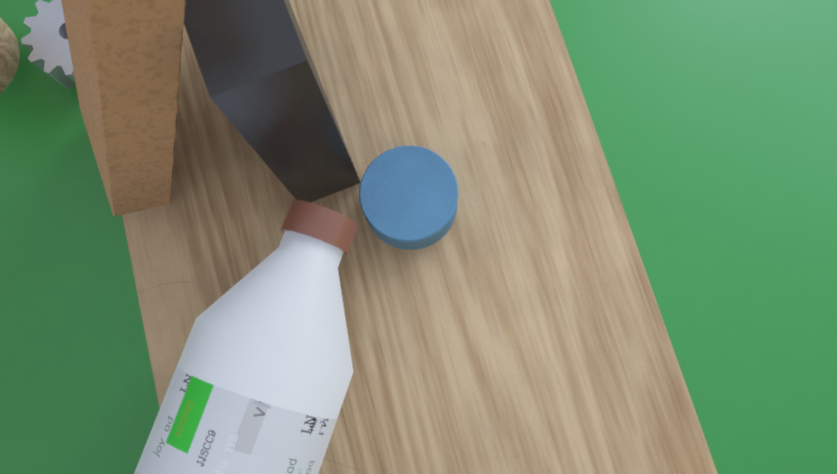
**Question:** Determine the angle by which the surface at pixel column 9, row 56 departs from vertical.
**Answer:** 7°

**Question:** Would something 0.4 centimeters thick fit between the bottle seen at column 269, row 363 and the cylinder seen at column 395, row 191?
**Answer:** yes

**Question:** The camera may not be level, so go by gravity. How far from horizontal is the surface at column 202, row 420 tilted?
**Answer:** 12°

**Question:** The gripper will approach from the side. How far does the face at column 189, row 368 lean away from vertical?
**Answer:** 49°

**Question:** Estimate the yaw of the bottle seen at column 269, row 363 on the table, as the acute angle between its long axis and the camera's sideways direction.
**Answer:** 71°

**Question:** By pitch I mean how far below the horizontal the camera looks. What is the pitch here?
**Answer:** 78°

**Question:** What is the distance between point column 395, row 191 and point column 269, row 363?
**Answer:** 9.8 centimeters

